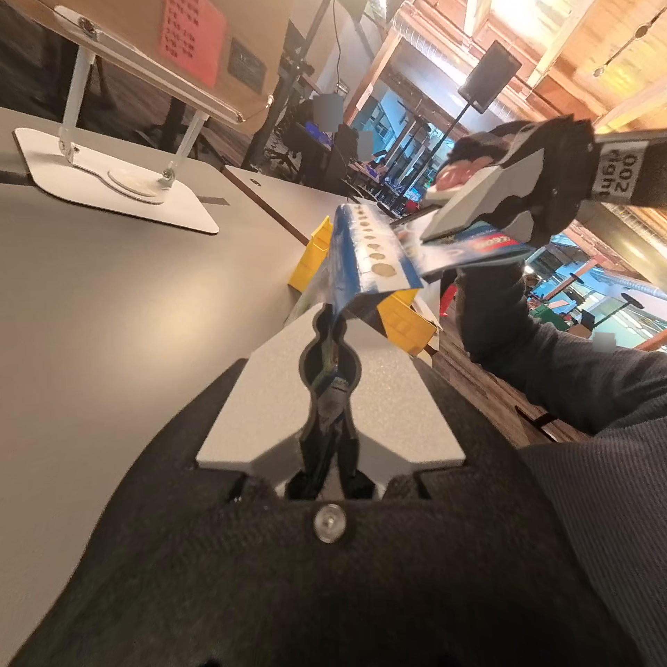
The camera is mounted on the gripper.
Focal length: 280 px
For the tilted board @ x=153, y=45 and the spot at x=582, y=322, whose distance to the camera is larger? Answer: The spot at x=582, y=322
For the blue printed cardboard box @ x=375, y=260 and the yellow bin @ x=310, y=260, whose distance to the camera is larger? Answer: The yellow bin
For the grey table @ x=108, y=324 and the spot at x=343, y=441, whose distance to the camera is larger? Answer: The spot at x=343, y=441
